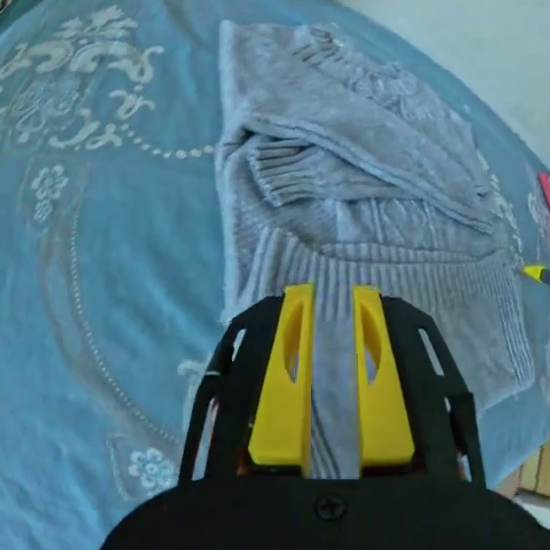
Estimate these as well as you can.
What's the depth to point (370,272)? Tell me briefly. Measured from the camera, point (370,272) is 31.7 centimeters away.
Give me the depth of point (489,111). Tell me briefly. Seen from the camera, point (489,111) lies at a depth of 66.6 centimeters.
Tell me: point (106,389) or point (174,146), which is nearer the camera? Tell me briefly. Comparing how far point (106,389) and point (174,146) are from the camera, the nearer is point (106,389).
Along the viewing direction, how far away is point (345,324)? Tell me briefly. From the viewpoint of this photo, point (345,324) is 30.0 centimeters away.
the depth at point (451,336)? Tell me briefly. Relative to the camera, point (451,336) sits at a depth of 34.8 centimeters.
